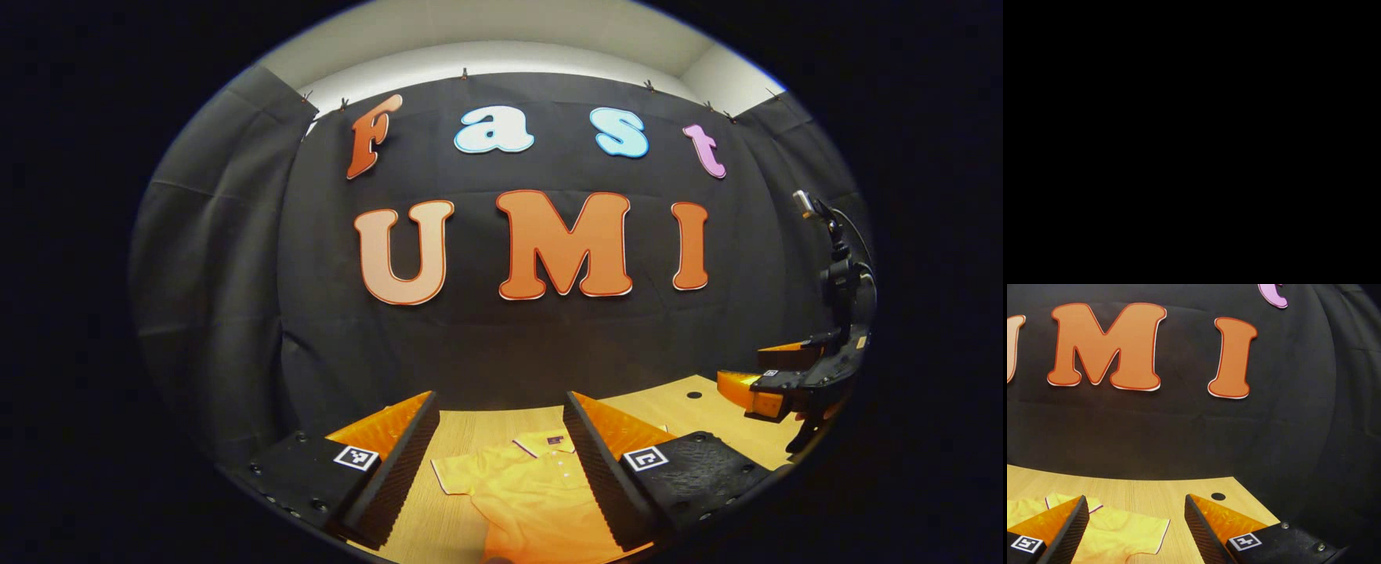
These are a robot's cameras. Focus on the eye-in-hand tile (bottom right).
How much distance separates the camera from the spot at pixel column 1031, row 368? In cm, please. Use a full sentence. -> The distance between the lens and the spot at pixel column 1031, row 368 is 39.8 centimeters.
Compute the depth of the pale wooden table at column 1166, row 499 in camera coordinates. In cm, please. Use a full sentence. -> In this image, the depth of the pale wooden table at column 1166, row 499 is roughly 55.4 centimeters.
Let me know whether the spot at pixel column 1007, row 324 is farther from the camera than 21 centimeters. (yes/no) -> yes
